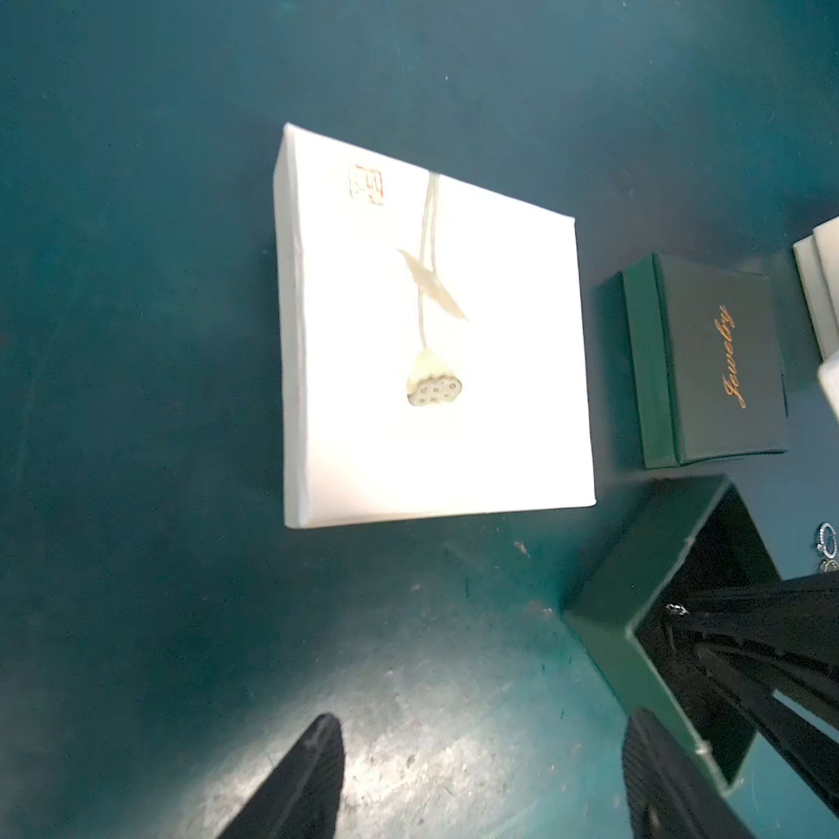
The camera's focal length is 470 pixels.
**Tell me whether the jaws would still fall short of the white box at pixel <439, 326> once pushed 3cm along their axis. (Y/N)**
Y.

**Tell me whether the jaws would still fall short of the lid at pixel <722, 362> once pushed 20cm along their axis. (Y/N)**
N.

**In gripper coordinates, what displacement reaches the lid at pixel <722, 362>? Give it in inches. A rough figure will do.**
Move 4in to the right, 1in up and 5in forward.

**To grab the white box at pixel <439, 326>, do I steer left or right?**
Left, as far as I can tell.

